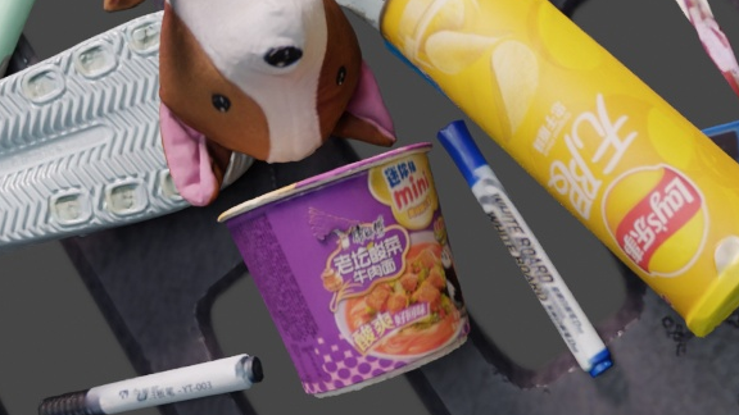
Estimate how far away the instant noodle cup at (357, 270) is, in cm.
57.2
